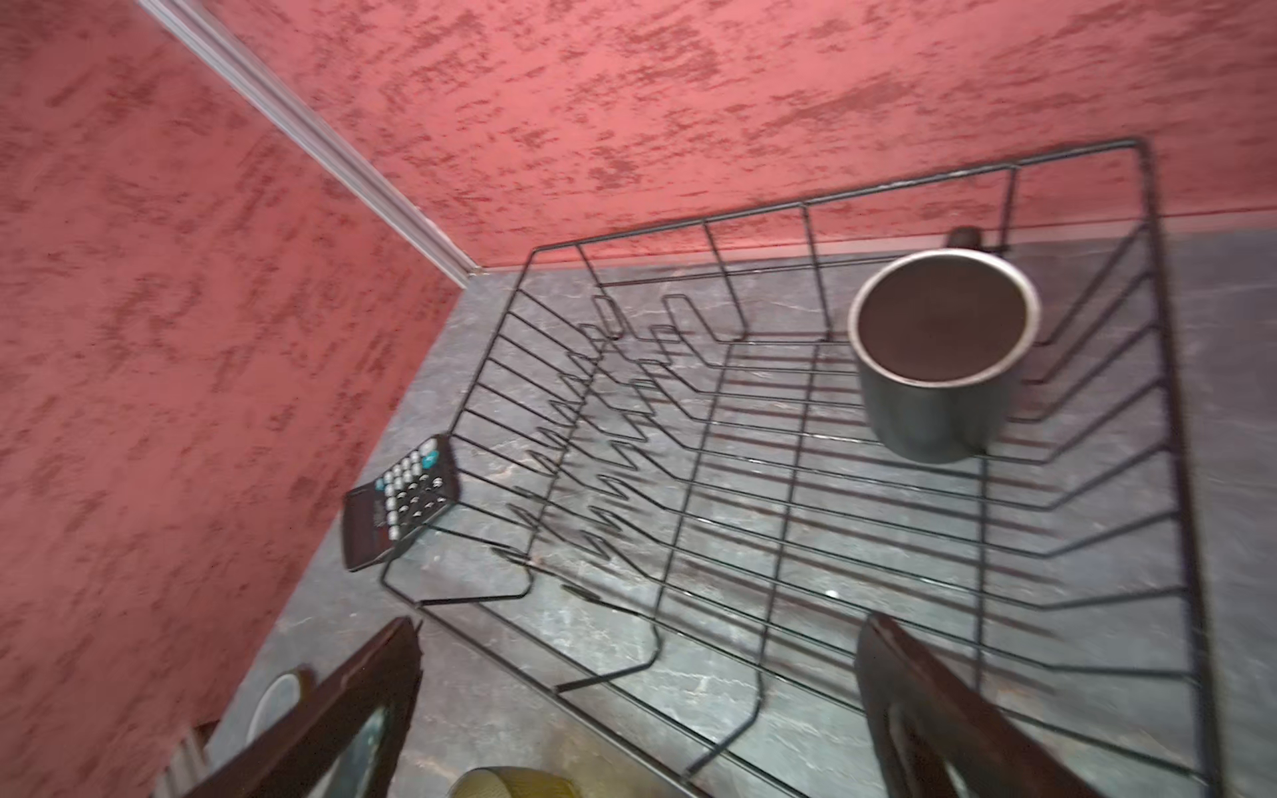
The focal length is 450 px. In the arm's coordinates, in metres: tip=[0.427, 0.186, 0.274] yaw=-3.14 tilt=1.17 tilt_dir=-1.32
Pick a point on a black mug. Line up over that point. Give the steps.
Black mug: pixel (940, 360)
Spot straight below the gripper: (840, 705)
Offset right in the picture ≈ 0.101 m
Offset up in the picture ≈ 0.125 m
Picture right, in the arm's axes = (cos(yaw), sin(yaw)) = (cos(-3.14), sin(-3.14)) = (-1.000, -0.002)
Picture up, in the arm's axes = (-sin(yaw), cos(yaw)) = (0.002, -1.000)
Move = offset right * picture right + offset up * picture up = 0.101 * (-1.000, -0.002) + 0.125 * (0.002, -1.000) = (-0.101, -0.125) m
Target = tip + move = (0.427, 0.186) + (-0.101, -0.125) = (0.326, 0.061) m
Length of the move = sqrt((-0.101)^2 + (-0.125)^2) = 0.161 m
Lined up before the move (within 0.02 m)? 0.161 >= 0.02, so no
